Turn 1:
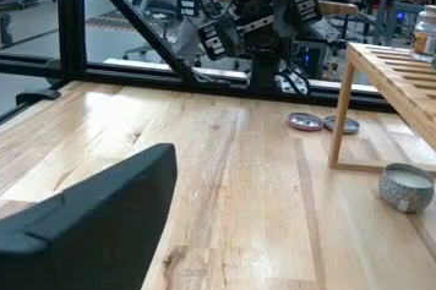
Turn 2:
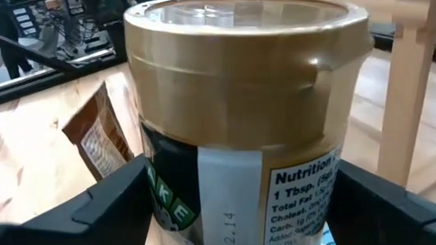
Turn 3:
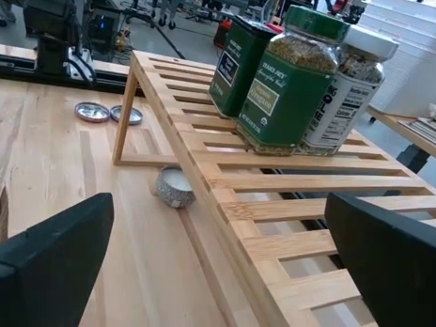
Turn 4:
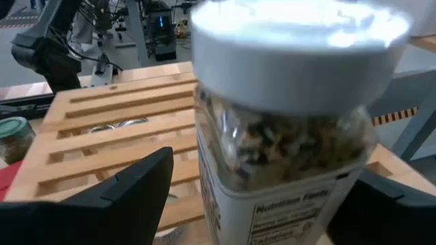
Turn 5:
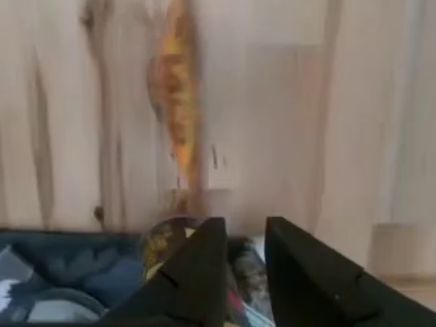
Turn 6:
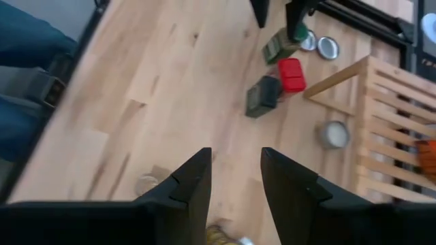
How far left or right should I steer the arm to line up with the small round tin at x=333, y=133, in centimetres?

right by 23.6 cm

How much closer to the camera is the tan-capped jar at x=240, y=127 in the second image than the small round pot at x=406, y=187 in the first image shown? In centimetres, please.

38.6 cm

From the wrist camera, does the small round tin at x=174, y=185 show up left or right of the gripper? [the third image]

left

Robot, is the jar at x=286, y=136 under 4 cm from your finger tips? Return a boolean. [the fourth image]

false

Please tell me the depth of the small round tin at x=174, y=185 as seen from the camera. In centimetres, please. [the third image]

roughly 40.6 cm

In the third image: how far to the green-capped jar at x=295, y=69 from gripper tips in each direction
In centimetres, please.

right by 6.1 cm / up by 3.9 cm / forward by 12.3 cm

